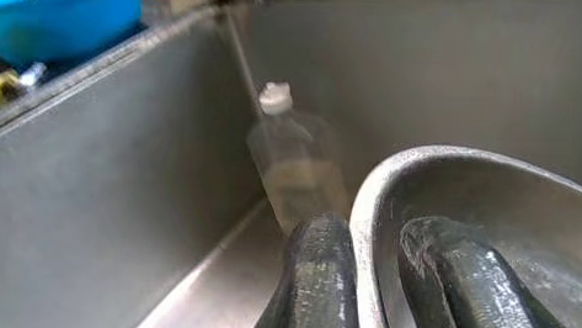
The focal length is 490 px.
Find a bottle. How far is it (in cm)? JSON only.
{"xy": [291, 142], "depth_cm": 46.8}
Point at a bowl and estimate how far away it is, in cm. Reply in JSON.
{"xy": [91, 6], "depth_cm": 40.5}
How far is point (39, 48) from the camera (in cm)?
41.1
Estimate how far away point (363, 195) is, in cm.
12.2
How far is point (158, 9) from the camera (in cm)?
48.7
